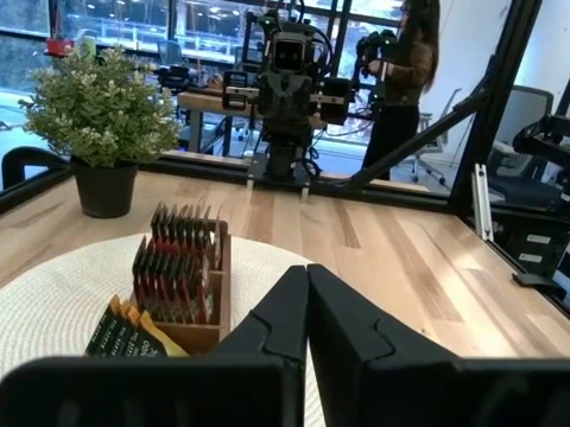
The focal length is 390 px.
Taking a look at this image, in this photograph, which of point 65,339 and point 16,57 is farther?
point 16,57

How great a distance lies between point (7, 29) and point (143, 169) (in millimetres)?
4099

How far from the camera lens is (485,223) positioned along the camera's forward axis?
0.70 metres

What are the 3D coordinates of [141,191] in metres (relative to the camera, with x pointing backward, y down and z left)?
(-0.621, -0.036, 0.234)

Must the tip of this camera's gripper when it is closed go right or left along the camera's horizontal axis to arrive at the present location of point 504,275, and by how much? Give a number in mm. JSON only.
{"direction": "right", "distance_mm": 309}

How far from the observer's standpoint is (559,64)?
267.9cm

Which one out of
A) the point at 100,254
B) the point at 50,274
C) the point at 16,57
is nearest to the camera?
the point at 50,274

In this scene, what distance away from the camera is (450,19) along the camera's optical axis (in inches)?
125.72

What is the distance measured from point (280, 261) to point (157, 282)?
0.20 metres

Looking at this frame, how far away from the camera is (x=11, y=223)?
1.476ft

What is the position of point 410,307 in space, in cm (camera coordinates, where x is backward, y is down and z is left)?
(-43.4, 10.6, -14.0)

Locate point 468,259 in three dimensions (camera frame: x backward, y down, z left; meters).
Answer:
(-0.592, 0.070, -0.279)

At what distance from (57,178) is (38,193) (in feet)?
0.19

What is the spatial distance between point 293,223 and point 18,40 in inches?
169.18

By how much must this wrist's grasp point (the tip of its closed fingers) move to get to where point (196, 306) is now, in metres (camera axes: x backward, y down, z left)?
(-0.179, 0.050, 0.074)

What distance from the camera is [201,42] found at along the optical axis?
3409 millimetres

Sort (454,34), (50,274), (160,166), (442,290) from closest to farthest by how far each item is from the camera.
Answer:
(50,274) → (442,290) → (160,166) → (454,34)

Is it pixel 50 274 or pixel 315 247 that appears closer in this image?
pixel 50 274

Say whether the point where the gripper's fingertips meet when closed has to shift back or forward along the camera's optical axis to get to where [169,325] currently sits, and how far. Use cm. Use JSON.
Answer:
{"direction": "forward", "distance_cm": 16.2}

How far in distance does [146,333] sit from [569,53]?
3301 millimetres

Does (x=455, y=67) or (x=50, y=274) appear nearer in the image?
(x=50, y=274)

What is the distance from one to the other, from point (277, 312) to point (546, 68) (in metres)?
3.46

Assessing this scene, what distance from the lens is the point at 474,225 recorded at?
737 mm

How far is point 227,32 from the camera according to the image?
11.083 ft

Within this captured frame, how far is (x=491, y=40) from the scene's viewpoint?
10.568 feet

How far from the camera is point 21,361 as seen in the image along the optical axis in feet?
0.88

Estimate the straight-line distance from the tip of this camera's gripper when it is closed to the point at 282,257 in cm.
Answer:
35.3
